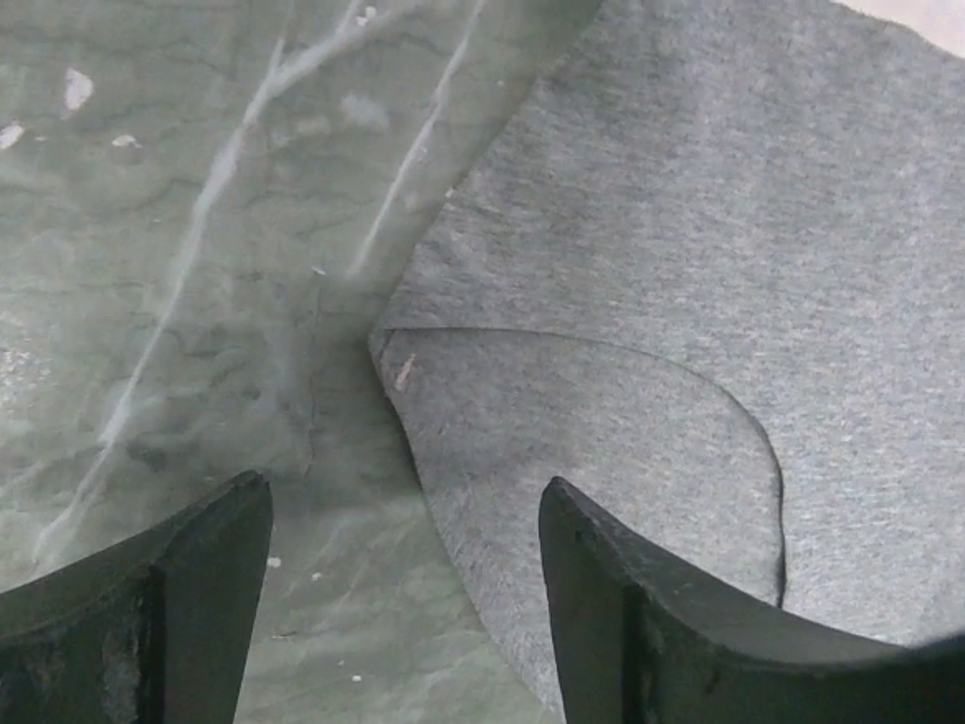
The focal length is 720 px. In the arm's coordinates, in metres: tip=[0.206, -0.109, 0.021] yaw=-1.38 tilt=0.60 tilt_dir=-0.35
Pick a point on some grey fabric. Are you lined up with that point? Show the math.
Grey fabric: at (775, 202)
Spot straight below the gripper: (383, 457)
Offset right in the image ≈ 0.096 m
Offset up in the image ≈ 0.055 m
Image right, in the arm's axes = (cos(yaw), sin(yaw)) = (cos(-1.38), sin(-1.38)) = (0.190, -0.982)
Image up, in the arm's axes = (-sin(yaw), cos(yaw)) = (0.982, 0.190)
Move = offset right × image right + offset up × image up = 0.096 × (0.190, -0.982) + 0.055 × (0.982, 0.190) = (0.072, -0.084) m
Target = tip + move = (0.206, -0.109) + (0.072, -0.084) = (0.278, -0.193) m
Distance to move = √(0.072² + (-0.084)²) = 0.111 m
Lined up (within 0.02 m)? 0.111 ≥ 0.02, so no
